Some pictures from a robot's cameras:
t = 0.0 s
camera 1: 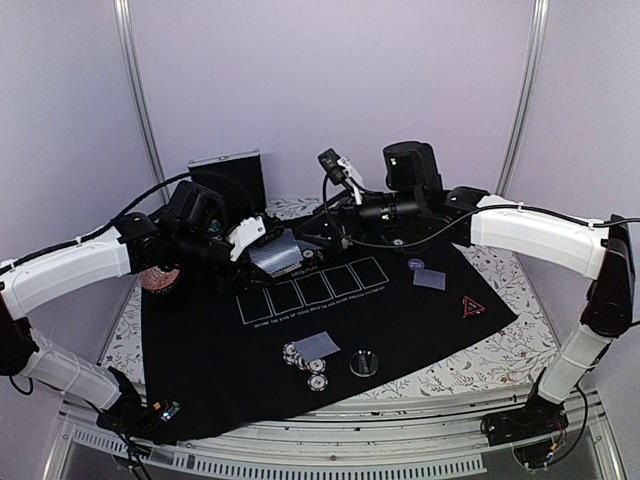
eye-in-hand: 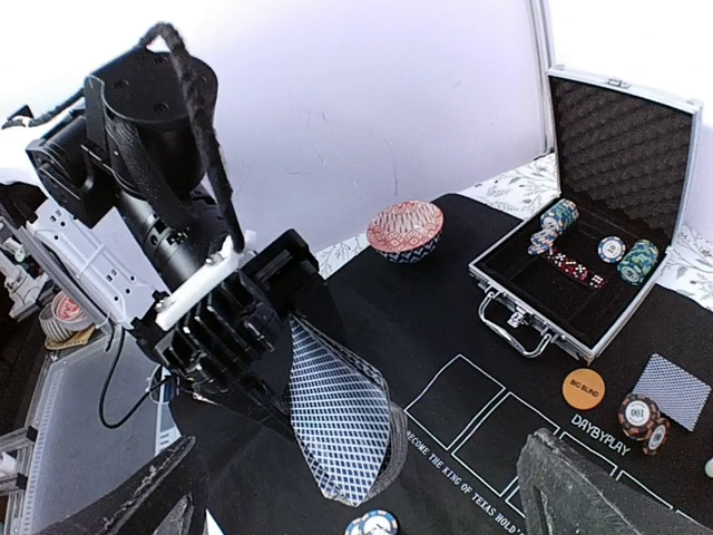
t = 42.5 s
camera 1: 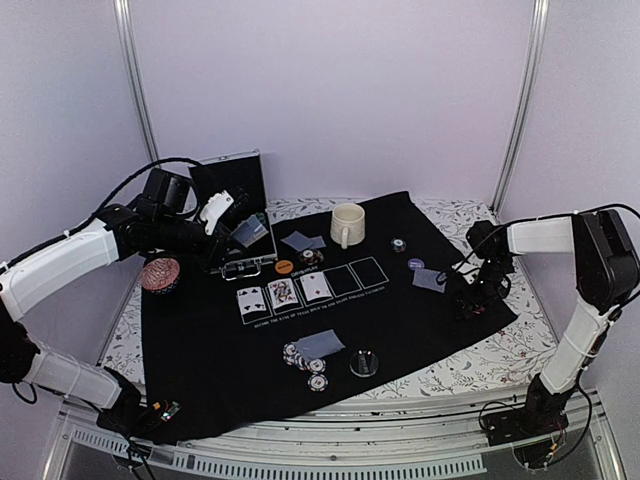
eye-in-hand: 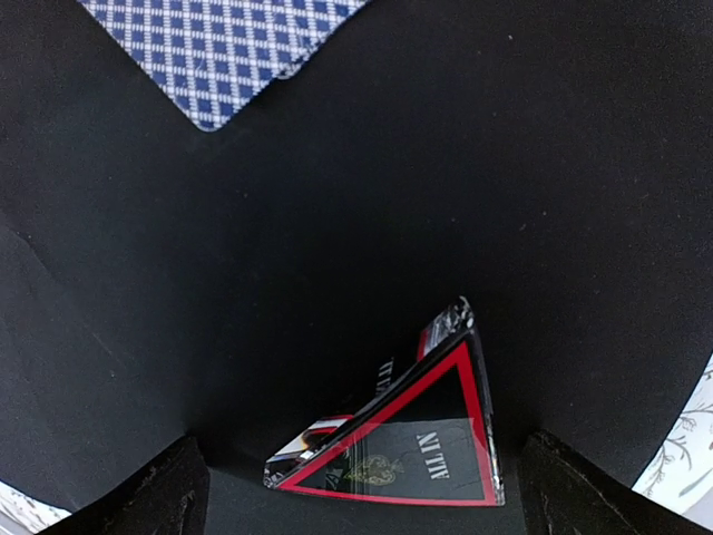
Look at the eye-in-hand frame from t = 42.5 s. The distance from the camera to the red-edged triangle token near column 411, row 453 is 8.1 centimeters.
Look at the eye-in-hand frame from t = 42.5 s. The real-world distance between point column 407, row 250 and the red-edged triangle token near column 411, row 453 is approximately 4.8 centimeters.
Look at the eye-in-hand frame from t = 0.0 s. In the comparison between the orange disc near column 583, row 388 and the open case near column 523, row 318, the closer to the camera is the orange disc.
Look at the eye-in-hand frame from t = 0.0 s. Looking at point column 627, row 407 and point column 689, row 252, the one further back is point column 689, row 252.
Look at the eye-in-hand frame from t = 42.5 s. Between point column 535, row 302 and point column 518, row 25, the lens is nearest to point column 518, row 25.
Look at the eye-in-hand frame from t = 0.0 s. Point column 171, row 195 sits 15.6 centimeters from the camera.
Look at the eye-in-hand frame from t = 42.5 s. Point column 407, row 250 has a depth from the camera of 7.3 centimeters.
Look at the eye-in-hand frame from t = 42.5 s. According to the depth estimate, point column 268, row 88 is 6.2 centimeters from the camera.
